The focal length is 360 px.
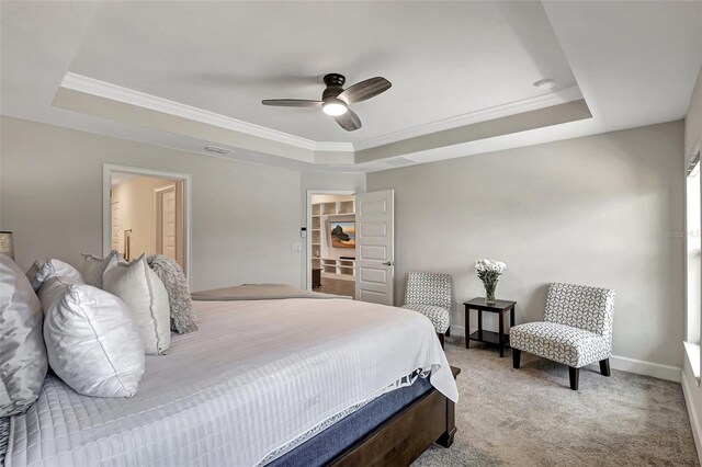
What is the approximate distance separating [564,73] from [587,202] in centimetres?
143

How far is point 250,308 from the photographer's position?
238 cm

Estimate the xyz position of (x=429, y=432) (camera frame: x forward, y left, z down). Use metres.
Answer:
(2.02, -0.45, 1.13)

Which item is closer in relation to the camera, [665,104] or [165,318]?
[165,318]

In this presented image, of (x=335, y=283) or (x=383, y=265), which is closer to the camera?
(x=383, y=265)

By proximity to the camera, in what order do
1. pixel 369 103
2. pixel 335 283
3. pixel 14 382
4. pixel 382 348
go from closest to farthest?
1. pixel 14 382
2. pixel 382 348
3. pixel 369 103
4. pixel 335 283

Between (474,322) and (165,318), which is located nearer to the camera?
(165,318)

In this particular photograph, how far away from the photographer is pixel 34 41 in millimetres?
1839

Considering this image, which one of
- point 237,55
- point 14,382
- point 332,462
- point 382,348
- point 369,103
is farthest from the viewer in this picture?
point 369,103

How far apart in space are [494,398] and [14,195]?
423cm

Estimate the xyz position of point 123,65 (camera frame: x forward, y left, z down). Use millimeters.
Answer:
(2551, 1633, -1208)

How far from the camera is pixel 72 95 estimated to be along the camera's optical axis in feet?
9.18

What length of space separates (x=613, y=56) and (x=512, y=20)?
571 mm

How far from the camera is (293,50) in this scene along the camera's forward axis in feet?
7.79

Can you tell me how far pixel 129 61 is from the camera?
2.51 meters

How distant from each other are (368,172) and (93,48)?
12.1 feet

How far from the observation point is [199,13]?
1983 millimetres

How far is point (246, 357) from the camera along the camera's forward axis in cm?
143

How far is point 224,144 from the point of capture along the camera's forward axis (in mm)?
3781

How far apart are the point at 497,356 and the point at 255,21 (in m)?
3.67

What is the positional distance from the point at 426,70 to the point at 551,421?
265 cm

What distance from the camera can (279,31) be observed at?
215cm

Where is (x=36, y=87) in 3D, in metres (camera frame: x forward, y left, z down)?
(2.38, 2.10, -0.98)
